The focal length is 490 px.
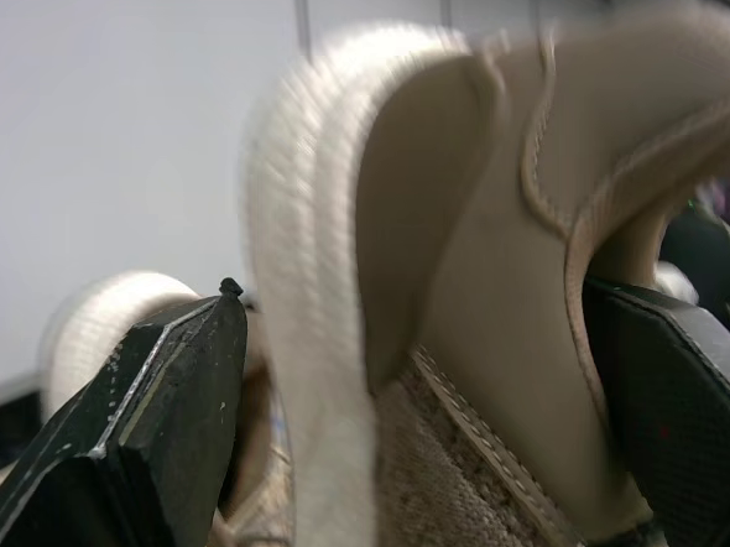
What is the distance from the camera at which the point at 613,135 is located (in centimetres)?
8.2

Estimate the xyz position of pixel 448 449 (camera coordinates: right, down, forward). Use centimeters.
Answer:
(1.4, 2.9, 8.1)

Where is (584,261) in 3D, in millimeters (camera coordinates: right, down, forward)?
(38, -2, 83)

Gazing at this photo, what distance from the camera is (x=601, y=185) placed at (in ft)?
0.264

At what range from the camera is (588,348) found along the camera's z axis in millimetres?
84

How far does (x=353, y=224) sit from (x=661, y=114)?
0.174 ft

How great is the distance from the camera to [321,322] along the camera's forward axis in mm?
82

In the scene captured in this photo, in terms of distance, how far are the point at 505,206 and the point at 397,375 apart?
0.033 meters

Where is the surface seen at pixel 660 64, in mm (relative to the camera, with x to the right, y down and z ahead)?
(47, -33, 78)

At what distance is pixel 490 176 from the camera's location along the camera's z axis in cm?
7.8

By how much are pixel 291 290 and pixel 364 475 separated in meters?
0.036

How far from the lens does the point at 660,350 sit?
7.4 cm

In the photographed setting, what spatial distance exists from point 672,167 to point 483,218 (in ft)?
0.109

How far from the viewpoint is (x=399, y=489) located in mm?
86

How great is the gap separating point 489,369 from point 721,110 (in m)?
0.055

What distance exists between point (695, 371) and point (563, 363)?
1.9cm

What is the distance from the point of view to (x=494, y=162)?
77 millimetres

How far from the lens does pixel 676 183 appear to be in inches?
3.26
